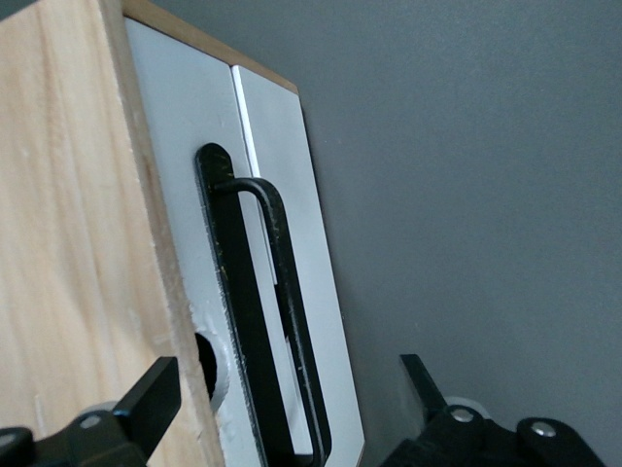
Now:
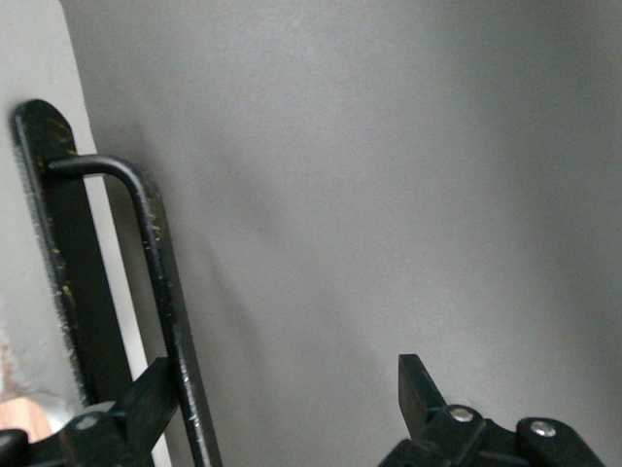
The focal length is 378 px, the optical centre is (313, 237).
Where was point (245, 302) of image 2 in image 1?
[592, 243]
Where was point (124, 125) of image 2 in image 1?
[467, 79]
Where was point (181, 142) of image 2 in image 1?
[525, 87]
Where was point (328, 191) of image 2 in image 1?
out of view
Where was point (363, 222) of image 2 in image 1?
out of view
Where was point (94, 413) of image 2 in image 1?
on the gripper
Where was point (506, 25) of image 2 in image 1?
out of view
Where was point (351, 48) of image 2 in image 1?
out of view
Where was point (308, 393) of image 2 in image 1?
out of view
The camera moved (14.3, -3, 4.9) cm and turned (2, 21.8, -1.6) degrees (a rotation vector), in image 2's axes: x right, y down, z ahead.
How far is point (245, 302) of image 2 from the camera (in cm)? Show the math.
Same point in image 1: (592, 243)
Lens distortion: small
Corrected for the turn = (592, 243) rotated by (-2, -21.8, 1.6) degrees = (412, 259)
Shift in x = 412 - 245 = 167 px
Pixels from centre = 412 - 313 = 99 px
Depth = (focal length * move right - pixels from centre * move ahead) / shift = (378 * 14.3 - 99 * 4.9) / 167 = (5405.4 - 485.1) / 167 = 4920.3 / 167 = 29.5 cm
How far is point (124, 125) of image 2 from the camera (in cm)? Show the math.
Same point in image 1: (467, 79)
Lens distortion: small
Corrected for the turn = (467, 79) rotated by (-2, -21.8, 1.6) degrees = (318, 108)
Shift in x = 318 - 124 = 194 px
Pixels from centre = 318 - 313 = 5 px
Depth = (focal length * move right - pixels from centre * move ahead) / shift = (378 * 14.3 - 5 * 4.9) / 194 = (5405.4 - 24.5) / 194 = 5380.9 / 194 = 27.7 cm
